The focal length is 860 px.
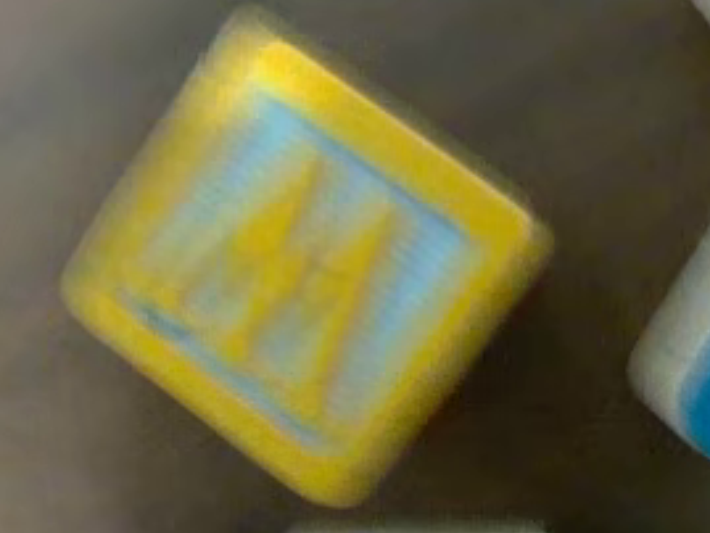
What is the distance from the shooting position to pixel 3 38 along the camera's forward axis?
0.114 meters

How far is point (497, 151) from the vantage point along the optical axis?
10.0cm

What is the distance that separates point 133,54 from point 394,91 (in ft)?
0.110

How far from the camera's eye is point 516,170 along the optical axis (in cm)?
10.0

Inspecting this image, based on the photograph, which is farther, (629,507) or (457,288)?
(629,507)

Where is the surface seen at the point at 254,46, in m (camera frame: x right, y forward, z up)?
(-0.008, 0.074, 0.018)

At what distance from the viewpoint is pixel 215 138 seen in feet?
0.241

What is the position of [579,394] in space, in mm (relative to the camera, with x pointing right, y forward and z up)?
(26, 97, -15)

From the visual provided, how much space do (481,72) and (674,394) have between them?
48 mm

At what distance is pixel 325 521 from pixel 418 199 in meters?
0.049

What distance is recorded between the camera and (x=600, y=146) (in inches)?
3.85

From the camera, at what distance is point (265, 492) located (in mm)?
103

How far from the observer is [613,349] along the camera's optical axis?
0.316ft

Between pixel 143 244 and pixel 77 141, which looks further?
pixel 77 141

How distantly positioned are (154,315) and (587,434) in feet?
0.169

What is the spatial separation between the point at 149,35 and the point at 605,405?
0.071 metres

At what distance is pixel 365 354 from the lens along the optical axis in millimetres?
70

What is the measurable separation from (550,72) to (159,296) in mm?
53

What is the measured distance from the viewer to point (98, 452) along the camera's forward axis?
10.8 centimetres

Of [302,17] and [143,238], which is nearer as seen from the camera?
[143,238]

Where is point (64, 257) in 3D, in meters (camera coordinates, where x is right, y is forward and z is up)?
(-0.037, 0.110, 0.001)
